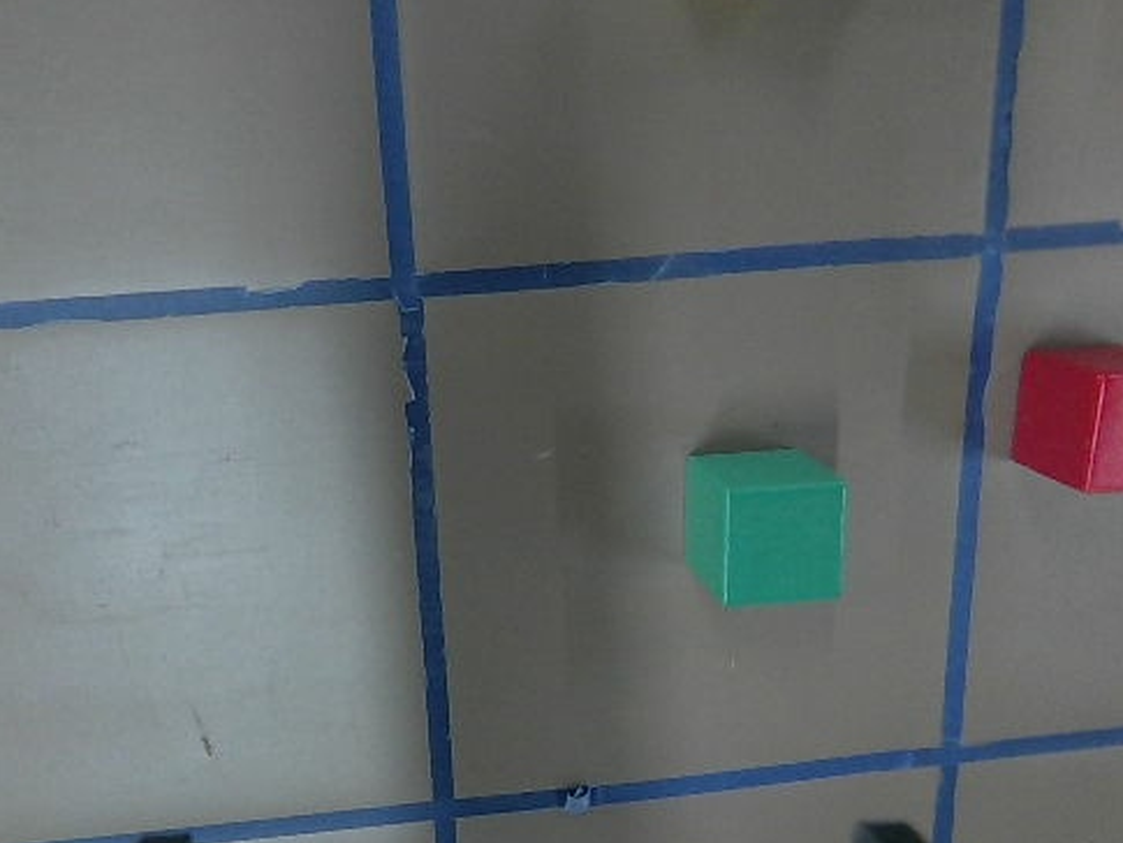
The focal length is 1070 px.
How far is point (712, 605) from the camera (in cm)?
47.4
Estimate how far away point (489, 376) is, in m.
0.437
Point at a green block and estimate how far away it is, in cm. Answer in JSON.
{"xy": [762, 510], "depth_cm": 40.9}
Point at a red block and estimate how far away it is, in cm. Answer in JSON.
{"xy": [1091, 404], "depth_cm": 41.3}
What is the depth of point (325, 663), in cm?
46.7
